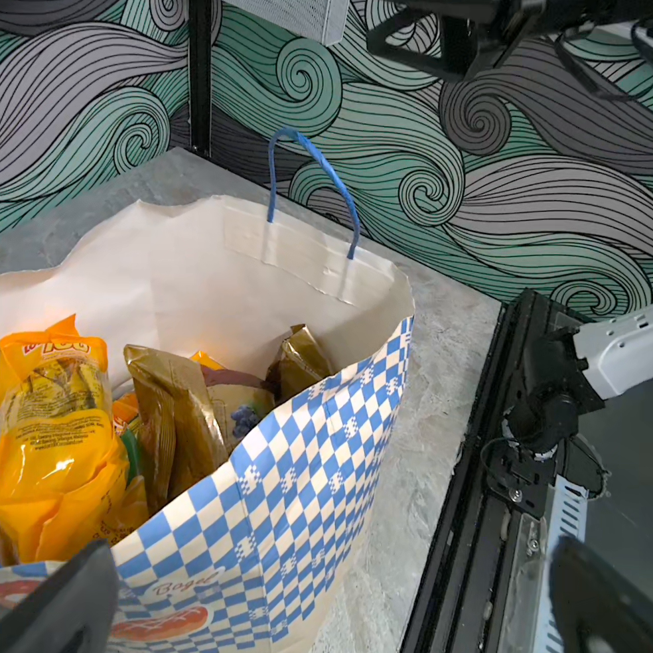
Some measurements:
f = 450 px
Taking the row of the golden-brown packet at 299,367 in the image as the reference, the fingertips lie below it.
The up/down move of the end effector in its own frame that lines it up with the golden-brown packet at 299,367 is 15 cm down.
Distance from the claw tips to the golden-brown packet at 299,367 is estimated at 32 cm.
